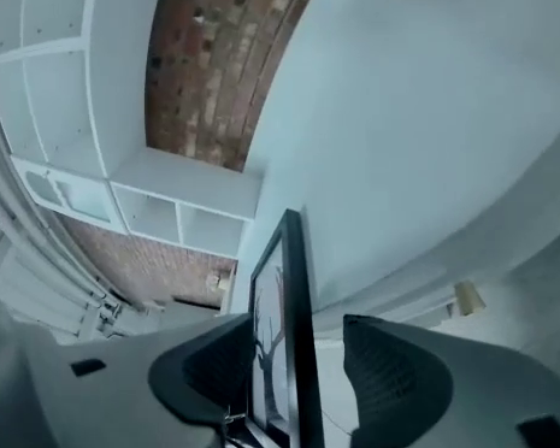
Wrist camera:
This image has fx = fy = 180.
(1) Estimate how far from the lens point [272, 84] is. Give it in cm.
Solution: 46.9
(2) Between point [224, 248] and point [241, 306], how far is it, in cm?
Solution: 35.5
(3) Which has the larger distance to the camera, point [198, 107] or point [241, 306]?
Solution: point [198, 107]
(4) Checking: how far is point [130, 265] from point [204, 301], in cm?
Solution: 104.9
